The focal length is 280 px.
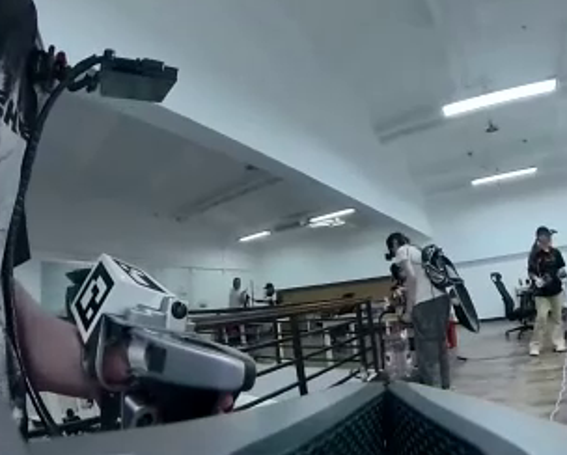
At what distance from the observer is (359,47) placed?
9.338 ft

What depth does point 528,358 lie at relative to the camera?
2.15 metres

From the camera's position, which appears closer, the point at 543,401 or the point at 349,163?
the point at 543,401

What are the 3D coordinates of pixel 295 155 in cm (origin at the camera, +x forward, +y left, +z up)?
(253.1, -9.0, 62.9)

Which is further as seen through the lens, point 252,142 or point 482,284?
point 482,284

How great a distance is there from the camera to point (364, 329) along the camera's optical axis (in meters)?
3.13

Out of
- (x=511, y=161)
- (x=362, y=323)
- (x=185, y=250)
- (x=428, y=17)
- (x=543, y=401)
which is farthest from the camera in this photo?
(x=185, y=250)

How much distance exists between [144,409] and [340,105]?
360.2cm

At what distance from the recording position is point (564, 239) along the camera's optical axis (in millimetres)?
3426

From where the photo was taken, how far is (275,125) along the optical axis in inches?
94.11

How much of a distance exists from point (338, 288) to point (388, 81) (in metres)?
3.84

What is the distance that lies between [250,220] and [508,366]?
6.04 metres

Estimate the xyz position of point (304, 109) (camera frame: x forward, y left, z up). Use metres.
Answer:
(2.778, -0.166, 1.170)

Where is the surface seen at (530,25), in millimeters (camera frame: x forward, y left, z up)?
(1911, -2364, 2303)

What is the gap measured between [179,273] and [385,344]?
5.20m

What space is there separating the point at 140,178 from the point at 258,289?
3.38 meters

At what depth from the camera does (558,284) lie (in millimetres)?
2068

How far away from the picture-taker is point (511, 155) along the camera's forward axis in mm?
4032

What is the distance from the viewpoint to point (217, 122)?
1.96 m

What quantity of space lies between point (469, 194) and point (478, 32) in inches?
132.91

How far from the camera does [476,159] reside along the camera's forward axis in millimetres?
4347

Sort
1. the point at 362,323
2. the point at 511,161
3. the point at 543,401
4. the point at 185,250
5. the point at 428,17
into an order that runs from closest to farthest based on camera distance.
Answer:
the point at 543,401 → the point at 428,17 → the point at 362,323 → the point at 511,161 → the point at 185,250

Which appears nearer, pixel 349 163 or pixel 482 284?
pixel 349 163
